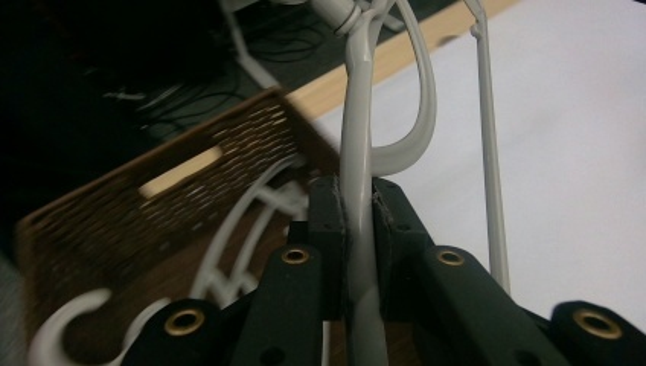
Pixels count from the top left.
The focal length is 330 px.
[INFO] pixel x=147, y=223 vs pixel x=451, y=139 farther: pixel x=451, y=139
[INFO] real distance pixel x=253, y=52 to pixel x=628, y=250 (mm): 1827
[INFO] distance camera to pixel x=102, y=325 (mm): 303
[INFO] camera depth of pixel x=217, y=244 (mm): 368
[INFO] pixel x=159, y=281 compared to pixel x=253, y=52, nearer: pixel x=159, y=281
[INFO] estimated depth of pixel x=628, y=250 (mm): 319
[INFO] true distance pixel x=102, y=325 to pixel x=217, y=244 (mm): 124
